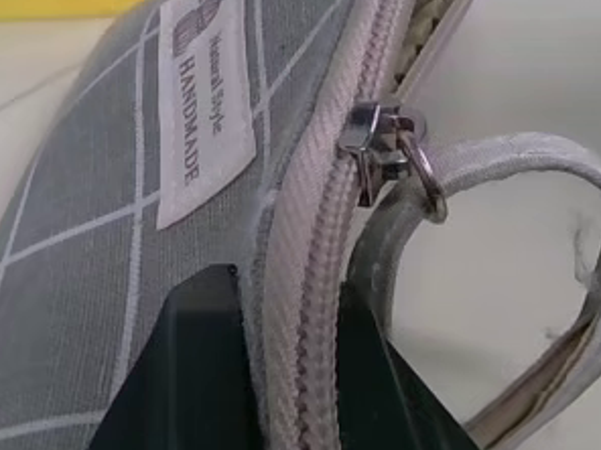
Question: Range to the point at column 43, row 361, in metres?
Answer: 0.127

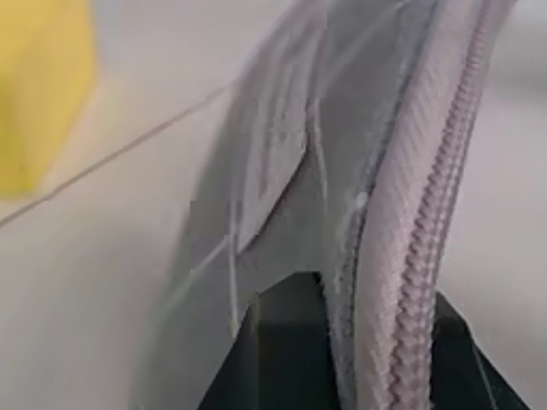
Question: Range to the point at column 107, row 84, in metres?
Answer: 0.365

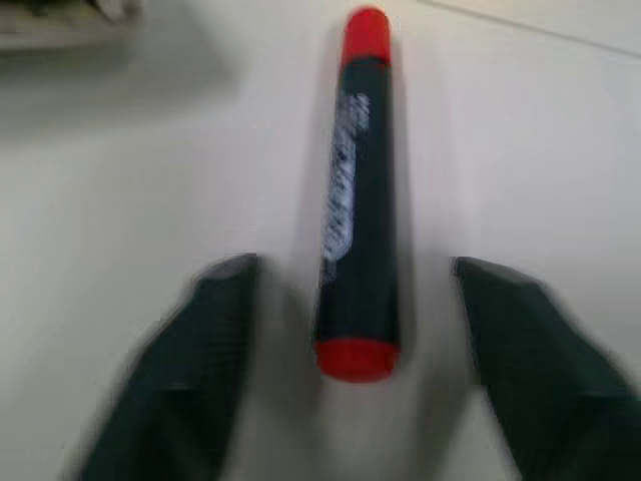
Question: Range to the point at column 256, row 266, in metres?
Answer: 0.097

